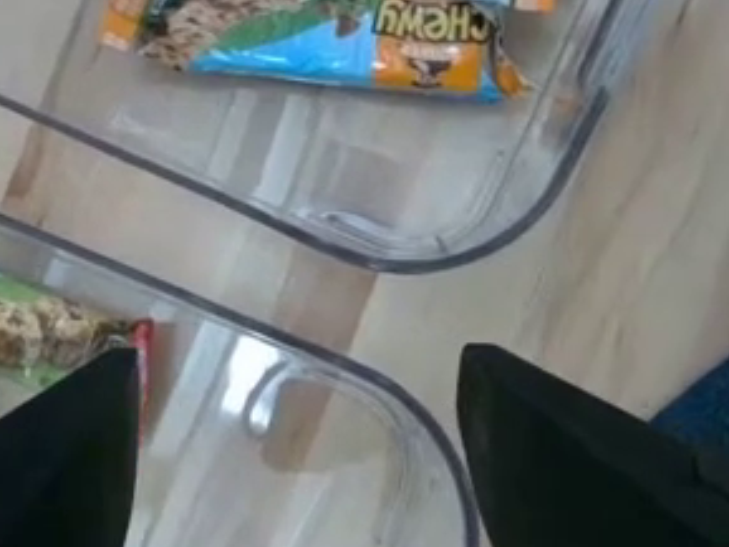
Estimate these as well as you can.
From the camera, how far is pixel 266,502? [m] Answer in JSON.
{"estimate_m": 0.254}
how far away is pixel 266,502 from pixel 687,107
[m] Answer in JSON.
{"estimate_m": 0.172}
Need depth of pixel 334,407 from the camera. [m] Answer in JSON.
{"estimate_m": 0.255}
What's the distance to the bins at 427,225 from the camera position? [m] Answer in JSON.
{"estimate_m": 0.258}
Depth estimate for pixel 687,107, please. [m] Answer in JSON.
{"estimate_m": 0.255}
What's the distance to pixel 39,497 from the camera position? [m] Answer in JSON.
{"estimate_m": 0.064}
